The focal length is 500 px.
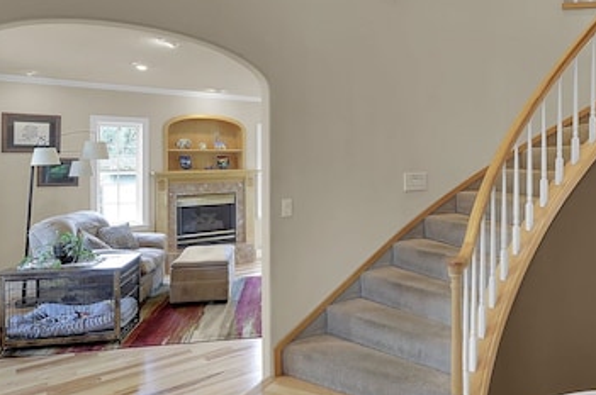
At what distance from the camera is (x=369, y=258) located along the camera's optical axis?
3.61m

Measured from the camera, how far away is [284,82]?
10.4 feet

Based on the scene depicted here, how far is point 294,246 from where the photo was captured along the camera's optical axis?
10.9 feet

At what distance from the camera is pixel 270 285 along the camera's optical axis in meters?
3.26

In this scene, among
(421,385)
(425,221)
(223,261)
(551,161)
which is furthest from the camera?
(223,261)

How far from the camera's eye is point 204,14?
2.90m

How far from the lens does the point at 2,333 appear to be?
4569 mm

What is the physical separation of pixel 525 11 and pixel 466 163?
147 cm

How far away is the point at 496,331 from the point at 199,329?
3067 mm

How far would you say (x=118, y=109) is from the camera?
294 inches

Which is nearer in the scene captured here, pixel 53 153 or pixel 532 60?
pixel 532 60

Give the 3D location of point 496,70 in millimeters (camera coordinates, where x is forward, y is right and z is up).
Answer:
(3959, 1681, 1076)

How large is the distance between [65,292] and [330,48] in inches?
127

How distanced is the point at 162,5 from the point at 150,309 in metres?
3.60

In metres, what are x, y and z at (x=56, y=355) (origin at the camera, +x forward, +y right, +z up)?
(4.46, -1.90, -1.24)

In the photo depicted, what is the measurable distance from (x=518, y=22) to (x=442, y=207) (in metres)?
1.76

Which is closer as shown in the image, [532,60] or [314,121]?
[314,121]

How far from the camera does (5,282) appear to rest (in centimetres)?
448

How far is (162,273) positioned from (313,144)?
147 inches

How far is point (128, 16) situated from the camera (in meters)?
2.68

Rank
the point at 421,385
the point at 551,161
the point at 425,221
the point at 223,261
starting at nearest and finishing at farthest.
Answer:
the point at 421,385, the point at 551,161, the point at 425,221, the point at 223,261

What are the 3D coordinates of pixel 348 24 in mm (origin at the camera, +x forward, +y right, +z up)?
(3389, 363, 1222)

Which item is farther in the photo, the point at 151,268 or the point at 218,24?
the point at 151,268
